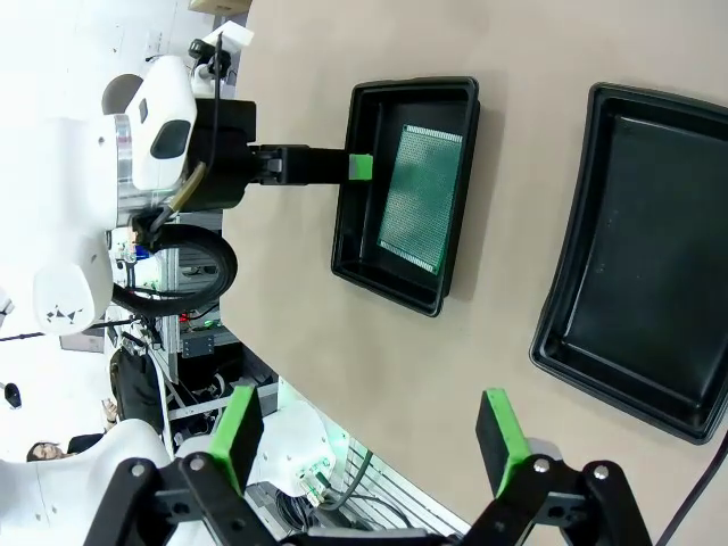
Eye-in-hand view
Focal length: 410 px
point (613, 472) ↔ point (363, 355) distance (centimeters): 36.0
point-to-point distance point (380, 254)–point (357, 375) (centimeters): 14.1
farther from camera (point (363, 355) vs point (58, 313)): point (363, 355)
point (613, 472) camera range (centimeters): 8.2
